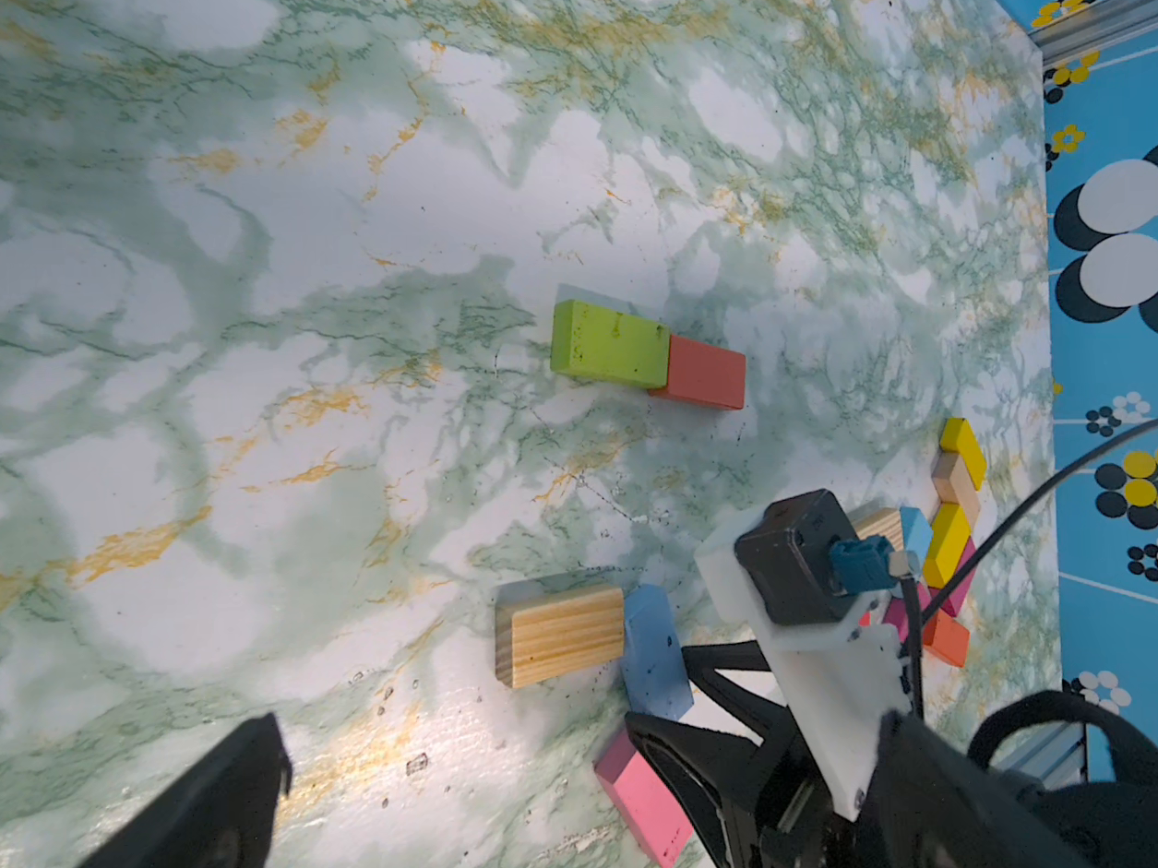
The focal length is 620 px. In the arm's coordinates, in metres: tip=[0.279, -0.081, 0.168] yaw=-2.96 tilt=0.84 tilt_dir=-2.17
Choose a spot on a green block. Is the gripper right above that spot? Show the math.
Green block: at (609, 344)
Spot straight below the gripper: (294, 590)
Error right in the image ~ 0.129 m
Error up in the image ~ 0.091 m
Image right, in the arm's axes = (cos(yaw), sin(yaw)) = (cos(-2.96), sin(-2.96)) = (-0.984, -0.181)
Image up, in the arm's axes = (-sin(yaw), cos(yaw)) = (0.181, -0.984)
Move = error right * image right + error up * image up = 0.129 * (-0.984, -0.181) + 0.091 * (0.181, -0.984) = (-0.110, -0.113) m
Target = tip + move = (0.279, -0.081) + (-0.110, -0.113) = (0.169, -0.194) m
Distance to move = sqrt((-0.110)**2 + (-0.113)**2) = 0.158 m
Lined up (within 0.02 m)? 0.158 >= 0.02, so no
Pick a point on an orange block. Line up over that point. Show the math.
Orange block: at (708, 371)
Spot straight below the gripper: (294, 590)
Error right in the image ~ 0.196 m
Error up in the image ~ 0.085 m
Image right, in the arm's axes = (cos(yaw), sin(yaw)) = (cos(-2.96), sin(-2.96)) = (-0.984, -0.181)
Image up, in the arm's axes = (-sin(yaw), cos(yaw)) = (0.181, -0.984)
Move = error right * image right + error up * image up = 0.196 * (-0.984, -0.181) + 0.085 * (0.181, -0.984) = (-0.177, -0.119) m
Target = tip + move = (0.279, -0.081) + (-0.177, -0.119) = (0.102, -0.200) m
Distance to move = sqrt((-0.177)**2 + (-0.119)**2) = 0.213 m
Lined up before moving (within 0.02 m)? 0.213 >= 0.02, so no
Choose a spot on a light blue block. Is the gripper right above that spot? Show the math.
Light blue block: at (652, 667)
Spot straight below the gripper: (294, 590)
Error right in the image ~ 0.159 m
Error up in the image ~ -0.051 m
Image right, in the arm's axes = (cos(yaw), sin(yaw)) = (cos(-2.96), sin(-2.96)) = (-0.984, -0.181)
Image up, in the arm's axes = (-sin(yaw), cos(yaw)) = (0.181, -0.984)
Move = error right * image right + error up * image up = 0.159 * (-0.984, -0.181) + (-0.051) * (0.181, -0.984) = (-0.166, 0.021) m
Target = tip + move = (0.279, -0.081) + (-0.166, 0.021) = (0.113, -0.060) m
Distance to move = sqrt((-0.166)**2 + 0.021**2) = 0.167 m
Lined up (within 0.02 m)? 0.167 >= 0.02, so no
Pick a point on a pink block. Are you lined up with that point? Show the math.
Pink block: at (652, 813)
Spot straight below the gripper: (294, 590)
Error right in the image ~ 0.160 m
Error up in the image ~ -0.115 m
Image right, in the arm's axes = (cos(yaw), sin(yaw)) = (cos(-2.96), sin(-2.96)) = (-0.984, -0.181)
Image up, in the arm's axes = (-sin(yaw), cos(yaw)) = (0.181, -0.984)
Move = error right * image right + error up * image up = 0.160 * (-0.984, -0.181) + (-0.115) * (0.181, -0.984) = (-0.178, 0.084) m
Target = tip + move = (0.279, -0.081) + (-0.178, 0.084) = (0.101, 0.003) m
Distance to move = sqrt((-0.178)**2 + 0.084**2) = 0.197 m
Lined up (within 0.02 m)? 0.197 >= 0.02, so no
